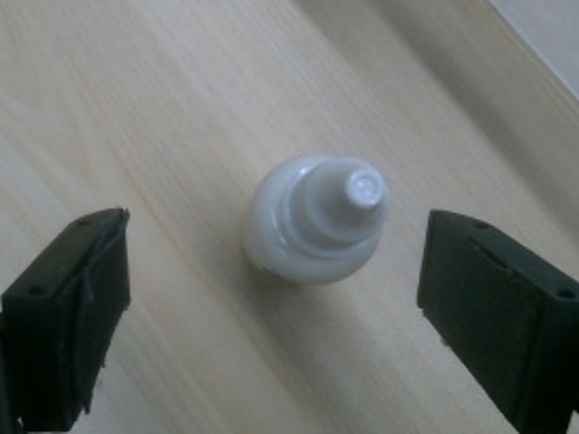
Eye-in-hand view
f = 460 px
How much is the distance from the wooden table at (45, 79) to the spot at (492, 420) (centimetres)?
18.7cm

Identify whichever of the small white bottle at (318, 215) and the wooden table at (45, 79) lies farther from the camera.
The wooden table

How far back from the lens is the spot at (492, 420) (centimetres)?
15.9cm

